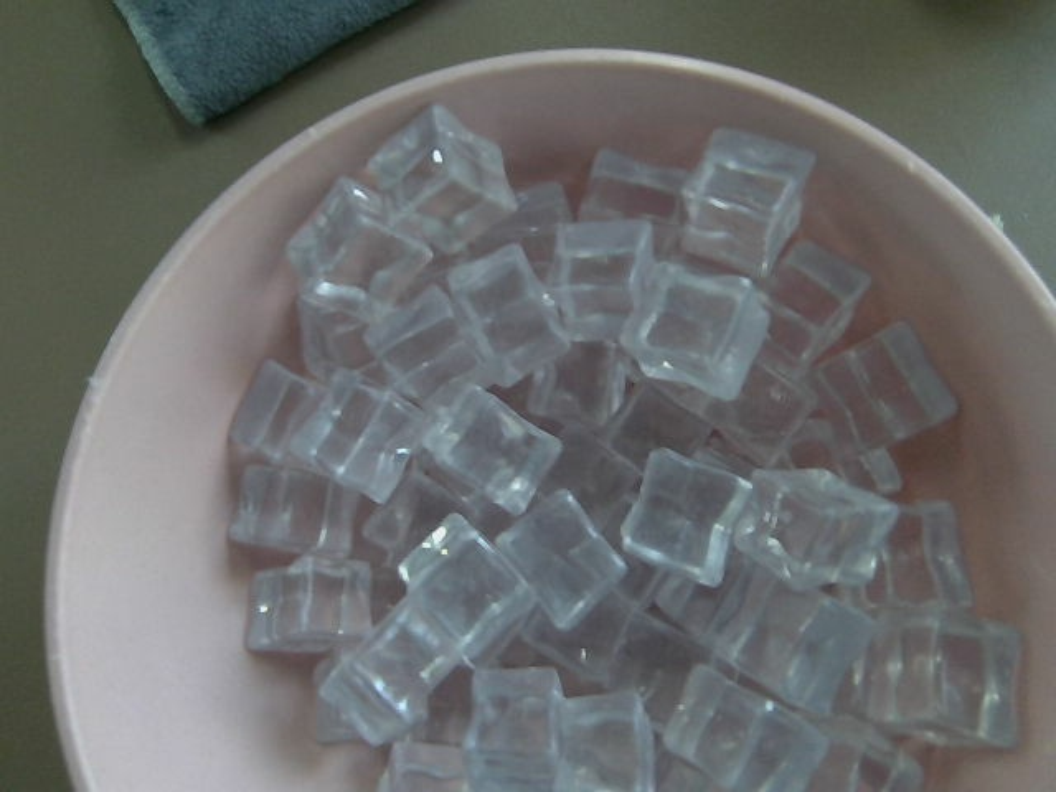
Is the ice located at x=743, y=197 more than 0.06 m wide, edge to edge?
nope
